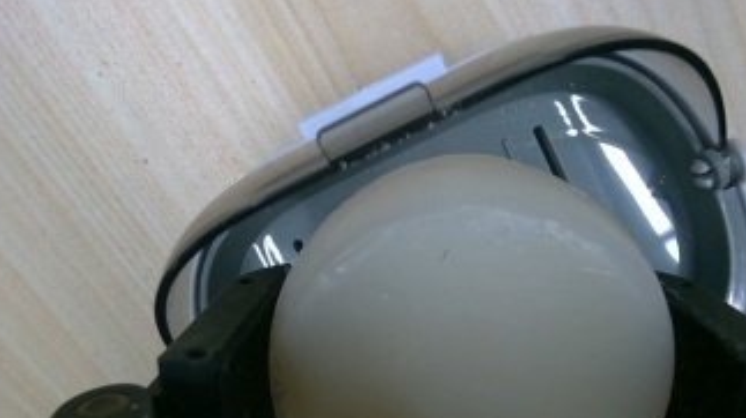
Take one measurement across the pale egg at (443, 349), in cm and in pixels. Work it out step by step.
Physical span ≈ 6.2 cm
Edge pixels: (271, 349), (673, 349)
Span in pixels = 673 - 271 = 402 px
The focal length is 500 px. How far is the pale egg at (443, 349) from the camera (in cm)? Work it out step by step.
Distance = focal length · physical span / span in pixels = 500 · 6.2 / 402 = 7.7 cm
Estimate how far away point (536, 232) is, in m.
0.07
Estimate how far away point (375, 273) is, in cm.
7.0
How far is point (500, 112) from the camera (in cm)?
12.0
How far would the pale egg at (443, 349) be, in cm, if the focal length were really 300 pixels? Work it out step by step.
Distance = focal length · physical span / span in pixels = 300 · 6.2 / 402 = 4.6 cm
